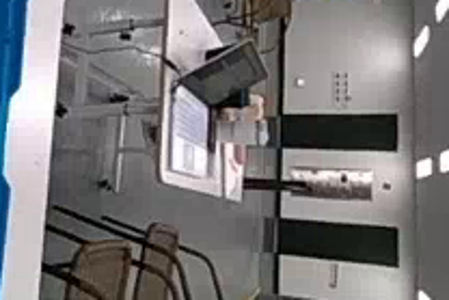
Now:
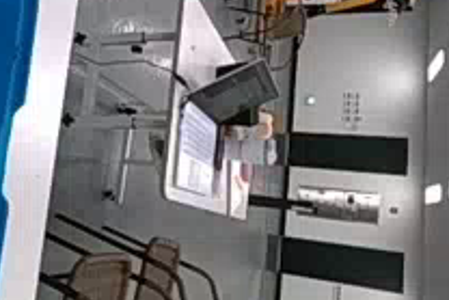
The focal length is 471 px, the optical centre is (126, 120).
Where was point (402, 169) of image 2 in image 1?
[392, 145]
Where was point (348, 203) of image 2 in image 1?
[341, 182]
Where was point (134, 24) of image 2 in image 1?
[122, 13]
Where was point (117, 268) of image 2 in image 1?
[118, 255]
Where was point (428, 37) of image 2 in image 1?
[413, 14]
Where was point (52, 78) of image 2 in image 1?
[46, 63]
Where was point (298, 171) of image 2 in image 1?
[291, 152]
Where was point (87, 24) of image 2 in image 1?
[75, 16]
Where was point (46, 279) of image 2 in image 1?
[48, 269]
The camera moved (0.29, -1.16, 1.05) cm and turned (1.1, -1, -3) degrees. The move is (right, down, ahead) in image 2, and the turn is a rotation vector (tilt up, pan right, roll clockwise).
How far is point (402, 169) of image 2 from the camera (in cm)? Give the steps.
In image 1: (392, 145)
Lens distortion: small
With the camera's turn undone = (392, 145) rotated by (-1.1, 1, 3) degrees = (401, 169)
Parallax in x = 401 - 402 = -1 px, too small to triangulate
Depth by eye ~ 806.8 cm
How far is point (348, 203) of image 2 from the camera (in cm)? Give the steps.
In image 1: (341, 182)
Lens distortion: small
With the camera's turn undone = (341, 182) rotated by (-1.1, 1, 3) degrees = (348, 203)
Parallax in x = 348 - 348 = 0 px, too small to triangulate
Depth by eye ~ 843.9 cm
